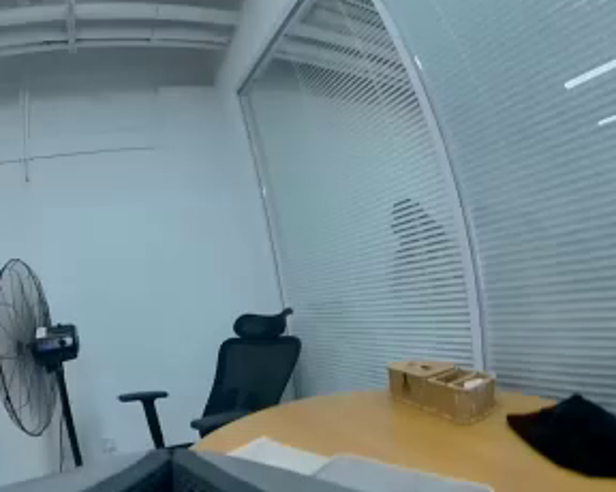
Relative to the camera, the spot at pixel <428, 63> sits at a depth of 39.6 inches.
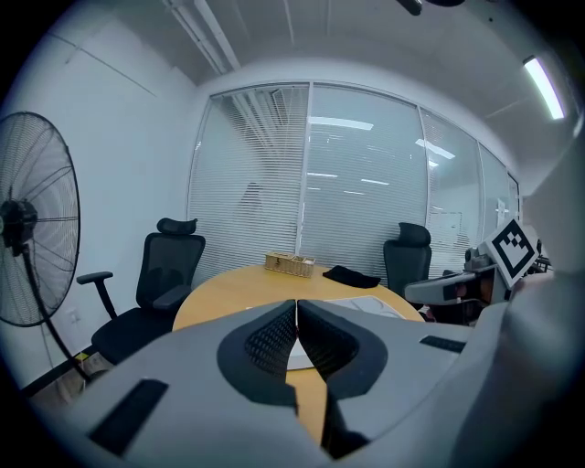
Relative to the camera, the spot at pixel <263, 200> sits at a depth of 40.2 inches.
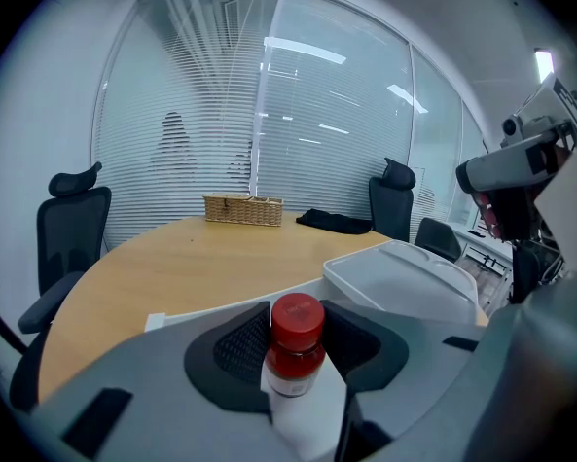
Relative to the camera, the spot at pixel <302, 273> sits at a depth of 11.7 inches.
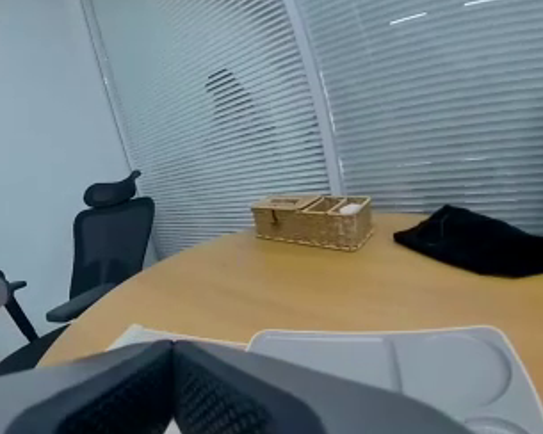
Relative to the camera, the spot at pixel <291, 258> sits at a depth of 24.9 inches.
